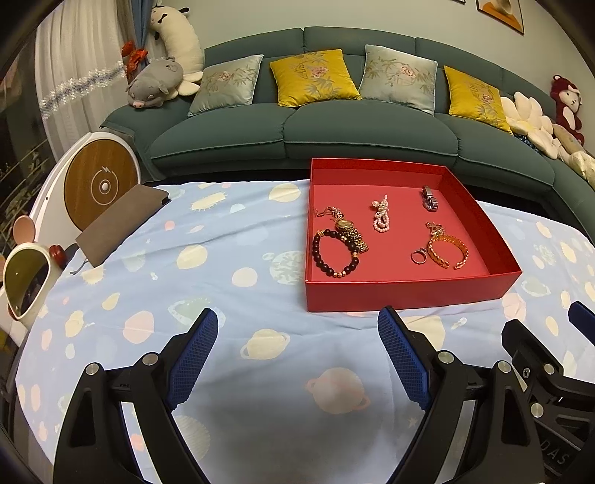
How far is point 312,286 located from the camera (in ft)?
0.603

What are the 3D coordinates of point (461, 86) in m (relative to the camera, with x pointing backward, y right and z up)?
(-0.785, 0.902, 0.907)

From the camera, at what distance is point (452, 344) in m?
0.173

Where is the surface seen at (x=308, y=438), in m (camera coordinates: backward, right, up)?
(-0.135, 0.007, -0.145)

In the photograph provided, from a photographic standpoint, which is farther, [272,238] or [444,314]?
[272,238]

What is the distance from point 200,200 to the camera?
379 millimetres

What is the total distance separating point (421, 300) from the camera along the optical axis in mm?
193

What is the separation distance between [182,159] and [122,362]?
0.979m

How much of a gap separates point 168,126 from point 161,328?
1.226 m

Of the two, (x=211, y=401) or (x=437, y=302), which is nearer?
(x=211, y=401)

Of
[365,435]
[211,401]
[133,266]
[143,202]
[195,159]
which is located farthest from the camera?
[195,159]

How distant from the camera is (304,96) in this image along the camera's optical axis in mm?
947

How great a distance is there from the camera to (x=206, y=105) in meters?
1.039

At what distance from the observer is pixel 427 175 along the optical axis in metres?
0.342

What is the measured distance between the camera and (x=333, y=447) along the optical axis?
127mm

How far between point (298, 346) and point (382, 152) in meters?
0.789

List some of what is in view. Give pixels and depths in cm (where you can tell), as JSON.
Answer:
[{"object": "round wood-faced gadget", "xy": [99, 184]}, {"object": "grey-brown notebook", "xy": [121, 225], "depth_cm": 33.4}, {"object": "pale blue planet-print cloth", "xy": [238, 261], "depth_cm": 27.2}, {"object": "little mirror", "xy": [26, 285]}]

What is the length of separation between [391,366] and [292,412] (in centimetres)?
9.2
